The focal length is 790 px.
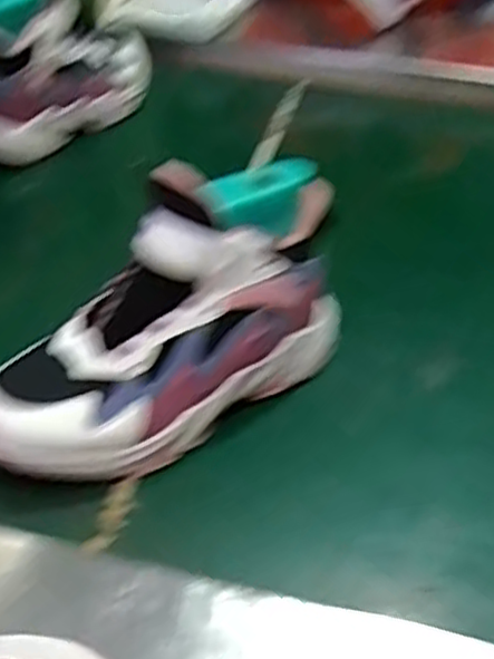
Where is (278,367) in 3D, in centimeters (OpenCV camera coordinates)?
(2.2, 2.7, 56.3)

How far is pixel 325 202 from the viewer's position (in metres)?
0.55

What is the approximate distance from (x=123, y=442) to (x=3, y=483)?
3.30 inches

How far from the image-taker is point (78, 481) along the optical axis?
1.631 feet

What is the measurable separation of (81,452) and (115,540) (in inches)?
2.34

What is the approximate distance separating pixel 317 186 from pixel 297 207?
2.0cm

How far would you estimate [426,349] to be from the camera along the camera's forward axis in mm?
616

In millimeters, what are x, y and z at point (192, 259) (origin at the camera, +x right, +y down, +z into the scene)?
(-34, -44, 501)

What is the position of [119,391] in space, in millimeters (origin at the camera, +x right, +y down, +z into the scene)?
(-79, 39, 497)

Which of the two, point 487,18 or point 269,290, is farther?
point 487,18

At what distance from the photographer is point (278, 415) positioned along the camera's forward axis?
565mm

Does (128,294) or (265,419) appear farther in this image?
(265,419)

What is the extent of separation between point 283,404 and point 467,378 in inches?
5.68

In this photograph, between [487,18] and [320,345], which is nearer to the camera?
[320,345]

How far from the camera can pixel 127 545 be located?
1.503 feet

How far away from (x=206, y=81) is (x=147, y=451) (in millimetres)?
693

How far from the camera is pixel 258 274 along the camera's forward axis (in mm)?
521

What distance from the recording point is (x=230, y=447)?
21.27 inches

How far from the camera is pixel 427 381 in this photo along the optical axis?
59.3 cm

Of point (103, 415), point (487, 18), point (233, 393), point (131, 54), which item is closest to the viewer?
point (103, 415)

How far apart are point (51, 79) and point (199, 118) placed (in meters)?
0.29

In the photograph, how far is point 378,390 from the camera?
0.58 meters

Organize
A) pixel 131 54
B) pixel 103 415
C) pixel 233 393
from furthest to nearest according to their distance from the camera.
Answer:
pixel 131 54 > pixel 233 393 > pixel 103 415
